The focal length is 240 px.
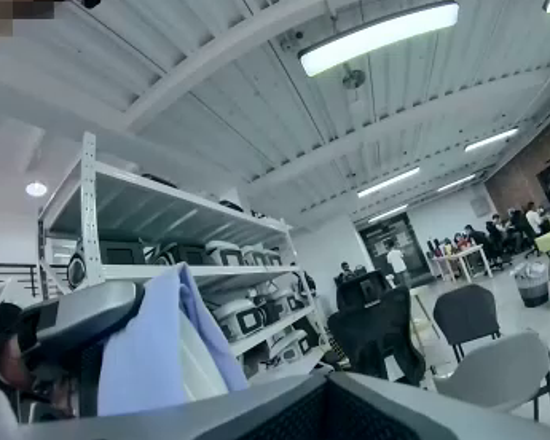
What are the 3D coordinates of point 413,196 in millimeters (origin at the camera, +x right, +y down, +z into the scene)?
(3056, -599, 4840)

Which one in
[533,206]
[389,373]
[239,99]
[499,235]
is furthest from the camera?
[499,235]

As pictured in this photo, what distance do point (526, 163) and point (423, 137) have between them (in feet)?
9.776

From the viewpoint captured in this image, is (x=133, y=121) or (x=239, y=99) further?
(x=239, y=99)

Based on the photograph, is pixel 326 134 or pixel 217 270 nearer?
pixel 217 270

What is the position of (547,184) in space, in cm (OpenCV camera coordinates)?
(564.9, -105.5, 316.4)

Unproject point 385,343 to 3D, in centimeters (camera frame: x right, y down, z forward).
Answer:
(65.8, 75.8, 124.8)

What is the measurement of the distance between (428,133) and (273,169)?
270.7cm

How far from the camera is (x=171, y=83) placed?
1.695 m

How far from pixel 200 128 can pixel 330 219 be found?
3.429 meters

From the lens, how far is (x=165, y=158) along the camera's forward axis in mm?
2466

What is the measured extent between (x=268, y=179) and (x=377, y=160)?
2034mm

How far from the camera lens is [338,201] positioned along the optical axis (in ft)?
16.071

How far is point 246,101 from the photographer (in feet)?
7.528

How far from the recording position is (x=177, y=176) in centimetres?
281.7

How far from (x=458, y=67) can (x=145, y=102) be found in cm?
329.7

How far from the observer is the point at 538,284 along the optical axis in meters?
1.621

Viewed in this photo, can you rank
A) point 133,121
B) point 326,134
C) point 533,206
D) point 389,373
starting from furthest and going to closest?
point 533,206
point 326,134
point 133,121
point 389,373

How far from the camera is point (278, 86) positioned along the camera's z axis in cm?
221.2

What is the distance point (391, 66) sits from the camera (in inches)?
85.32

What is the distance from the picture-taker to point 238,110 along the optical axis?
2.381 metres

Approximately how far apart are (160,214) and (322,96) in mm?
1989

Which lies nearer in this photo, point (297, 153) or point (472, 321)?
point (472, 321)
